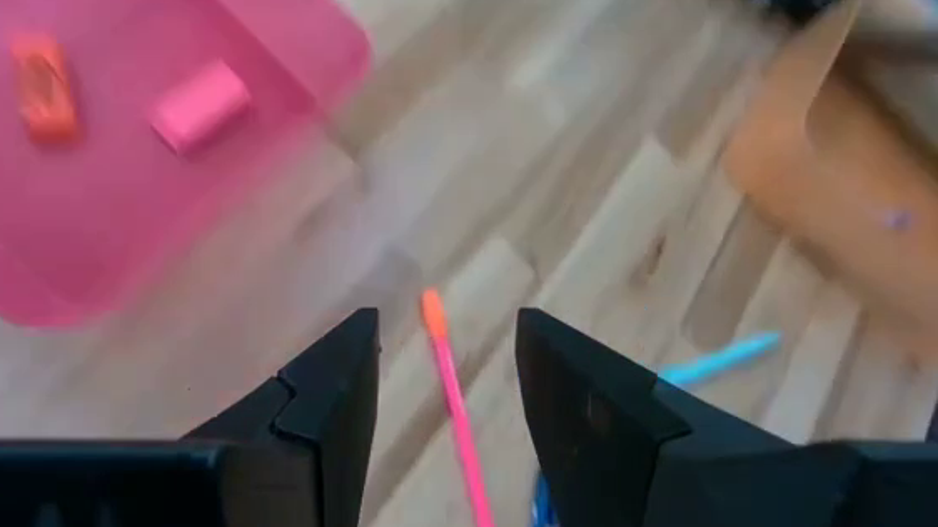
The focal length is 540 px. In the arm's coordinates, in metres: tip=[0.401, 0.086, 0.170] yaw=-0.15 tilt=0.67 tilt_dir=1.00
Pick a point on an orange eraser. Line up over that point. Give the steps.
Orange eraser: pixel (42, 85)
Where the gripper would land: (317, 365)
Gap right in the picture ≈ -0.141 m
Gap up in the picture ≈ 0.129 m
Picture right, in the arm's axes = (cos(yaw), sin(yaw)) = (cos(-0.15), sin(-0.15)) = (0.989, -0.149)
Picture up, in the arm's axes = (-sin(yaw), cos(yaw)) = (0.149, 0.989)
Move = gap right * picture right + gap up * picture up = -0.141 * (0.989, -0.149) + 0.129 * (0.149, 0.989) = (-0.120, 0.149) m
Target = tip + move = (0.401, 0.086) + (-0.120, 0.149) = (0.281, 0.235) m
Length of the move = sqrt((-0.120)^2 + 0.149^2) = 0.191 m
Lined up before the move (within 0.02 m)? 0.191 >= 0.02, so no
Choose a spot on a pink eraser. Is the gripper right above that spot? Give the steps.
Pink eraser: pixel (197, 107)
Where the gripper would land: (317, 365)
Gap right in the picture ≈ -0.070 m
Gap up in the picture ≈ 0.129 m
Picture right, in the arm's axes = (cos(yaw), sin(yaw)) = (cos(-0.15), sin(-0.15)) = (0.989, -0.149)
Picture up, in the arm's axes = (-sin(yaw), cos(yaw)) = (0.149, 0.989)
Move = gap right * picture right + gap up * picture up = -0.070 * (0.989, -0.149) + 0.129 * (0.149, 0.989) = (-0.050, 0.138) m
Target = tip + move = (0.401, 0.086) + (-0.050, 0.138) = (0.351, 0.224) m
Length of the move = sqrt((-0.050)^2 + 0.138^2) = 0.147 m
Lined up (within 0.02 m)? 0.147 >= 0.02, so no
